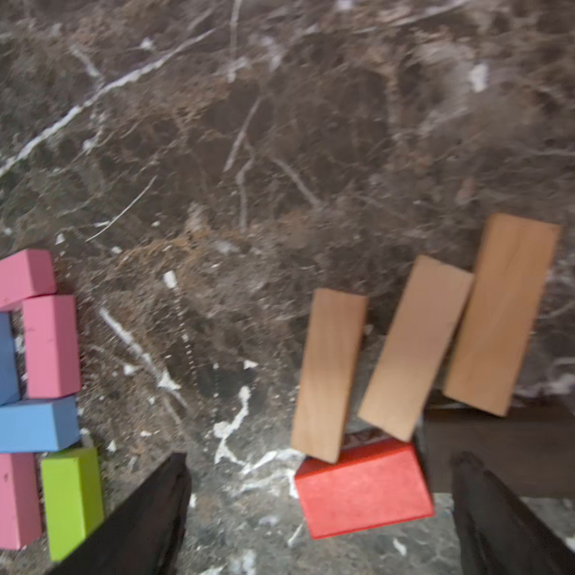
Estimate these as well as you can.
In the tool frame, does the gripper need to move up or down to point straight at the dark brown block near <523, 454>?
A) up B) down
B)

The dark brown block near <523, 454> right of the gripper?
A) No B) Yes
B)

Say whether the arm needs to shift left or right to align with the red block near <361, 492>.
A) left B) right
B)

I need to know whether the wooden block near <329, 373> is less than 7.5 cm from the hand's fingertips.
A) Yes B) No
A)

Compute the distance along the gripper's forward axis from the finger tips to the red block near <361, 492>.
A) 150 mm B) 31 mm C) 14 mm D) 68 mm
B)

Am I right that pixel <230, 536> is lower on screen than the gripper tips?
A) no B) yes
B)

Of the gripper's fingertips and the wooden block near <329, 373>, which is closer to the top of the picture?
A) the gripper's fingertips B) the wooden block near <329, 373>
B)

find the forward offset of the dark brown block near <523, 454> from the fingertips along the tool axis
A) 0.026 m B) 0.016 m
A)

